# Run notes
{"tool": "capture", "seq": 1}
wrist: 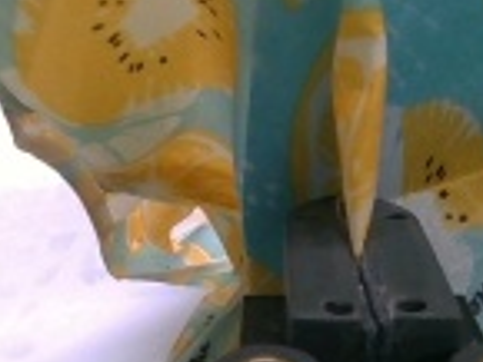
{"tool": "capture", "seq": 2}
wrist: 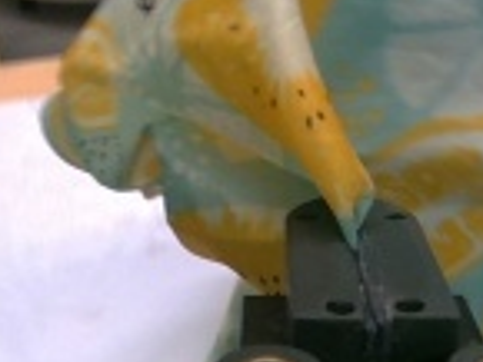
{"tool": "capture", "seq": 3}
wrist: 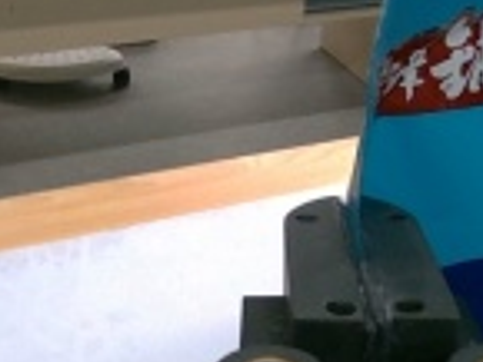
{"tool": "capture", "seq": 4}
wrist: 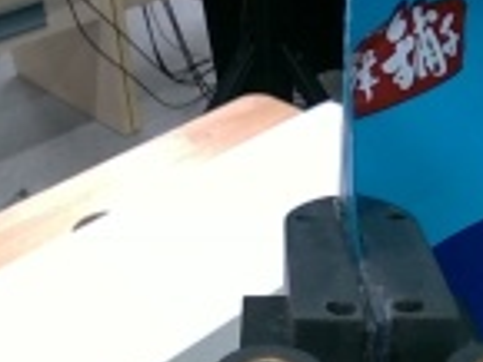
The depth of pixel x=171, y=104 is 194.5 cm.
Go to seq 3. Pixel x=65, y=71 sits 196.7 cm from the camera.
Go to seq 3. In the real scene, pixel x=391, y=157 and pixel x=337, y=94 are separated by 200.5 cm, point to point.
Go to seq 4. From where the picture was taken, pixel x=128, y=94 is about 179.4 cm away.
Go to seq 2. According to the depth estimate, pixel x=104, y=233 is 40.2 cm from the camera.
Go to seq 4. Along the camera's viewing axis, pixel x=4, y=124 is 194.1 cm out.
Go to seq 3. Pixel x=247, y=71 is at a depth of 219.9 cm.
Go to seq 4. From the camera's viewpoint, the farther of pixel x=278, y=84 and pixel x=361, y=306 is pixel x=278, y=84.
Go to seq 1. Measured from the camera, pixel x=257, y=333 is 8.9 cm away.
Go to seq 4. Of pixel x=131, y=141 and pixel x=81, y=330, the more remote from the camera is pixel x=131, y=141.
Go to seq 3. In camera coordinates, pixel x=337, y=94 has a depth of 208.8 cm.
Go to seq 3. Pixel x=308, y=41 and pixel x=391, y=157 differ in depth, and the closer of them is pixel x=391, y=157.
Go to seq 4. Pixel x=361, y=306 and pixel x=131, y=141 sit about 177.2 cm from each other.
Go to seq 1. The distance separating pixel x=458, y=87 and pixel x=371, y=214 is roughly 4.8 cm.
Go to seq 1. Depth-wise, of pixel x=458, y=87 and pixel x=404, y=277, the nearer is pixel x=404, y=277.
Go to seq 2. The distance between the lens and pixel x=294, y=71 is 10.1 cm.
